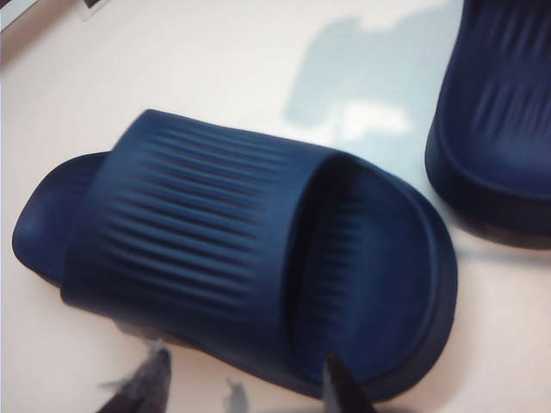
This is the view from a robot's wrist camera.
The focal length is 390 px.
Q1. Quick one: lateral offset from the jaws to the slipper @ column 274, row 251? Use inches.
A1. right: 0.2 in

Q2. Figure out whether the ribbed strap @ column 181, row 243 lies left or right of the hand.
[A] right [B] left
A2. B

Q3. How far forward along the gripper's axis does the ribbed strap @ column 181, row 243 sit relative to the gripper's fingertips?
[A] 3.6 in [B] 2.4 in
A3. B

